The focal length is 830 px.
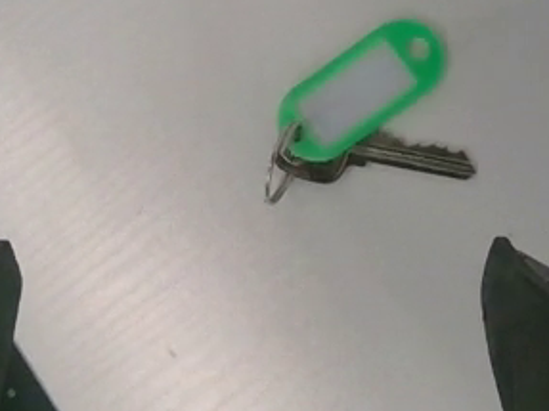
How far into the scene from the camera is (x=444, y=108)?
0.22 metres

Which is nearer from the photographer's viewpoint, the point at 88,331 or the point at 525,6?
the point at 525,6

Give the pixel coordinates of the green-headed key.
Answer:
(362,109)

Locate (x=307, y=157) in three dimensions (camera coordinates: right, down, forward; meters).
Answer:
(0.009, -0.013, 0.225)

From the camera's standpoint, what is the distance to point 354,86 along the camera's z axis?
0.731ft

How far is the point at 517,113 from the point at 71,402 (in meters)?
0.15

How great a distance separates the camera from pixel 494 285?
145mm

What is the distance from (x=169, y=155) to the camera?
23.3cm

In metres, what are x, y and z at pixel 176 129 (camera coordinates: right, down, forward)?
(-0.028, -0.022, 0.233)

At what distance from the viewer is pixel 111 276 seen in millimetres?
237

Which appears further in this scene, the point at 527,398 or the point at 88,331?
the point at 88,331

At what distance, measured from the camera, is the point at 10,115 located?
0.24 meters

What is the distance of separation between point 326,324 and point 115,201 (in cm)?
6.9

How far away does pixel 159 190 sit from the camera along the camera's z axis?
23.4cm

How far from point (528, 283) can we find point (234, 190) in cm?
11.6

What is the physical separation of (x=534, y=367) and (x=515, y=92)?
4.28 inches

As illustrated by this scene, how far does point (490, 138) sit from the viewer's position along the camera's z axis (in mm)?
218
